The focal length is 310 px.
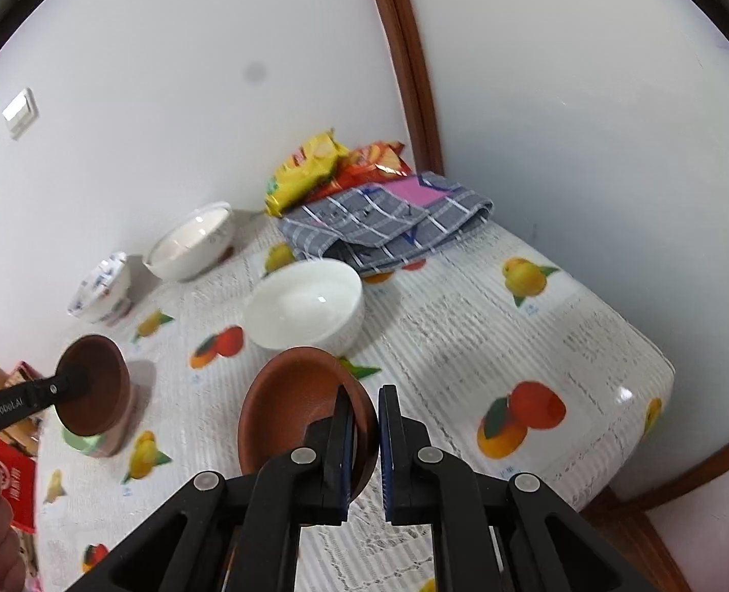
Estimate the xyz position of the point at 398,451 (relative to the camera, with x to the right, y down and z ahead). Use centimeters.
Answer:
(0.9, 4.1, 7.6)

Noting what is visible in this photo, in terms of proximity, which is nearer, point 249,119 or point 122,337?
point 122,337

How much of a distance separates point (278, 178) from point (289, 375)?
0.505m

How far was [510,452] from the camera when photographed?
8.12 inches

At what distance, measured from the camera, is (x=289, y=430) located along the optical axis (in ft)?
0.432

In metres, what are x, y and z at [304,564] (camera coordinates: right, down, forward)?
(-0.047, 0.204, 0.172)

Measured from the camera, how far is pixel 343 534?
7.37 inches

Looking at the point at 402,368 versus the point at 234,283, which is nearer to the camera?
the point at 402,368

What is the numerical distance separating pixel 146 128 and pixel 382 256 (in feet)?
1.780

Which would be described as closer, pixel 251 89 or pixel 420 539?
pixel 420 539

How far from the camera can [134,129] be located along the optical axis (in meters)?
0.435

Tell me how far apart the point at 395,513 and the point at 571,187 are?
50.5 centimetres

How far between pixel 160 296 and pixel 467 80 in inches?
27.58

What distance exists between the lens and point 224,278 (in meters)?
0.471

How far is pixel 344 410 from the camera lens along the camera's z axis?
9.7 centimetres

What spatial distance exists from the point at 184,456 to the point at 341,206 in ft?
1.293

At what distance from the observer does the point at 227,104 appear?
1.633 ft

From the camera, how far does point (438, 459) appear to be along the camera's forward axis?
0.071 metres

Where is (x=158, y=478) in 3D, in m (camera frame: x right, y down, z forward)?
(-0.223, 0.191, 0.240)

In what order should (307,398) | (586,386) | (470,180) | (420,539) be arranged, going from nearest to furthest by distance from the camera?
(307,398) → (420,539) → (586,386) → (470,180)

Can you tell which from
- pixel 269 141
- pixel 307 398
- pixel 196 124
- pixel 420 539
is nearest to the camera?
pixel 307 398

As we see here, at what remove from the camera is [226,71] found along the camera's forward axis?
45.6 cm

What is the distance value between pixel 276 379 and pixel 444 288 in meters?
0.259
